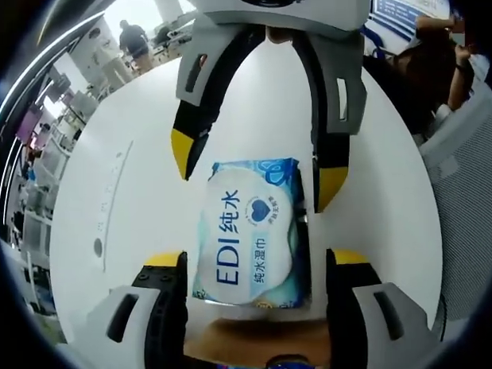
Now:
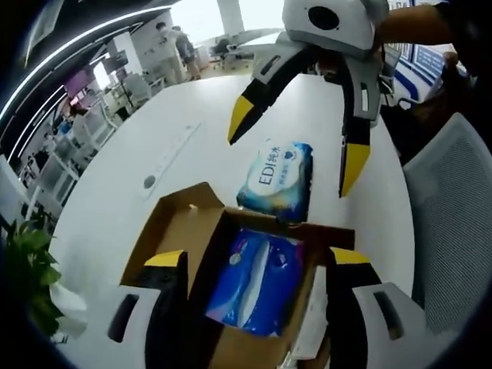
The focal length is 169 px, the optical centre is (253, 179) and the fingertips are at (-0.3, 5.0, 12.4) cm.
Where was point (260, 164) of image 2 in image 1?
[210, 240]
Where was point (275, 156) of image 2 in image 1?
[233, 217]
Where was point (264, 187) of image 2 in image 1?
[229, 290]
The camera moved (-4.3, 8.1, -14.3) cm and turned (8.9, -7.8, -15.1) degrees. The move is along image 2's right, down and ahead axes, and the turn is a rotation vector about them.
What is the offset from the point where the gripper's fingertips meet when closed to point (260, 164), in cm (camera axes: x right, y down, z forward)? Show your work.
In image 1: (210, 240)
Lens distortion: small
Without the rotation = (210, 240) rotated by (-8.9, 7.8, 15.1) degrees = (213, 258)
Shift in y = 258 − 164 = 94 px
Pixels from centre = 258 − 179 = 79 px
Depth = (focal length × move down − pixels from centre × move ahead) ÷ shift = (169 × 8.1 − 79 × (-14.3)) ÷ 94 = (1368.9 − (-1129.7)) ÷ 94 = 2498.6 ÷ 94 = 26.6 cm
Right of the camera = (x − centre x) × depth ÷ focal length = (260 − 253) × 26.6 ÷ 169 = 1.1 cm
Down from the camera = (y − centre y) × depth ÷ focal length = (164 − 179) × 26.6 ÷ 169 = -2.4 cm
Offset = (right, down, depth) − fingertips = (1.1, -2.4, 26.6) − (-0.3, 5.0, 12.4) = (1.4, -7.4, 14.2) cm
Is that point where the fingertips would close? no
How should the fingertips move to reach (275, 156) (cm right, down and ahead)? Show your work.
In image 1: (233, 217)
Lens distortion: small
Without the rotation = (233, 217) rotated by (-8.9, 7.8, 15.1) degrees = (242, 241)
Shift in y = 241 − 156 = 85 px
Pixels from centre = 241 − 179 = 62 px
Depth = (focal length × move down − pixels from centre × move ahead) ÷ shift = (169 × 8.1 − 62 × (-14.3)) ÷ 85 = (1368.9 − (-886.6)) ÷ 85 = 2255.5 ÷ 85 = 26.5 cm
Right of the camera = (x − centre x) × depth ÷ focal length = (275 − 253) × 26.5 ÷ 169 = 3.4 cm
Down from the camera = (y − centre y) × depth ÷ focal length = (156 − 179) × 26.5 ÷ 169 = -3.6 cm
Offset = (right, down, depth) − fingertips = (3.4, -3.6, 26.5) − (-0.3, 5.0, 12.4) = (3.7, -8.6, 14.1) cm
Is that point where the fingertips would close? no
